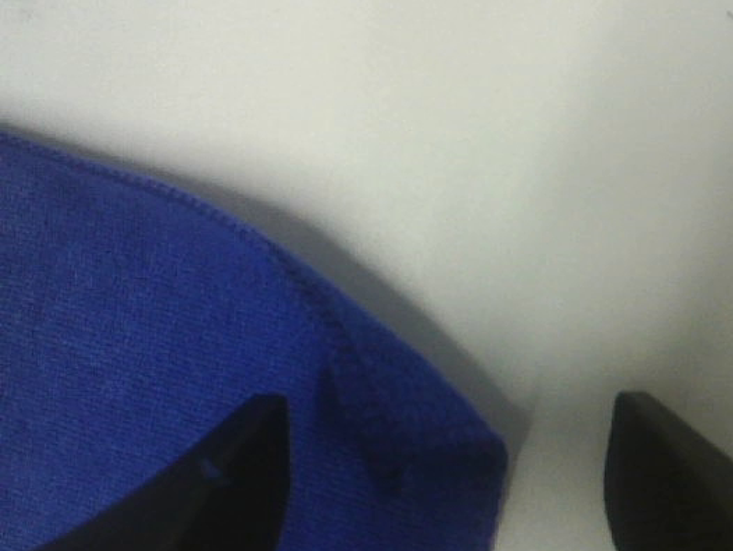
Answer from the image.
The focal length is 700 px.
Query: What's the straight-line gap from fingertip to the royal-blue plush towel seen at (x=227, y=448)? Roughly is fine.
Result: 4 centimeters
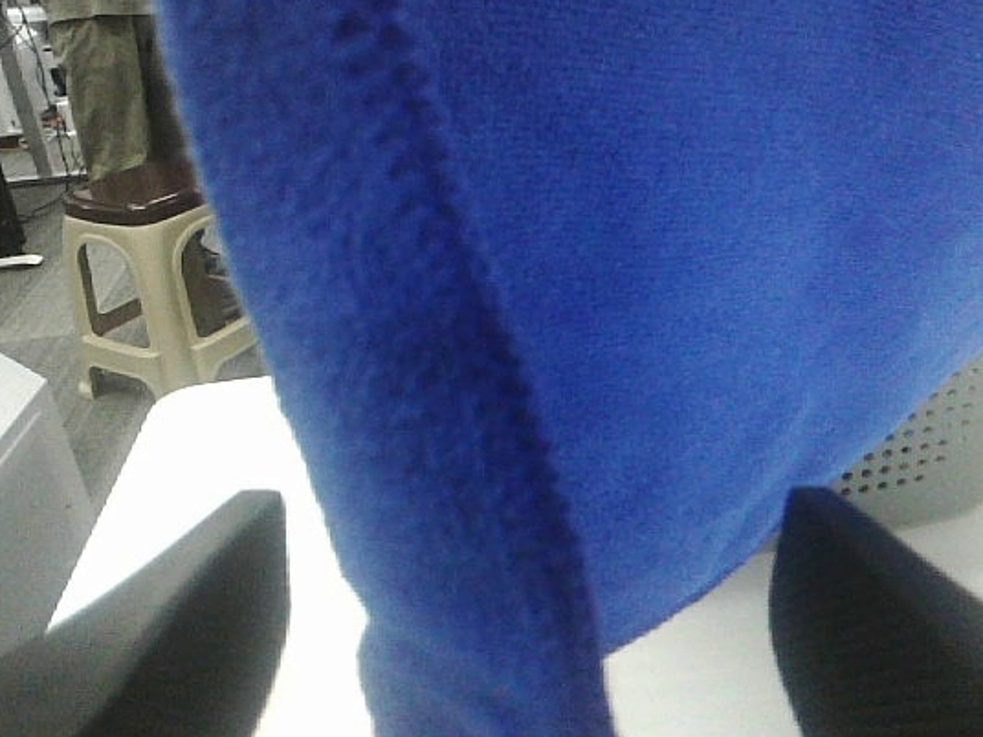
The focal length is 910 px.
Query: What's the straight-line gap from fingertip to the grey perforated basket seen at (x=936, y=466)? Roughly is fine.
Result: 39 centimeters
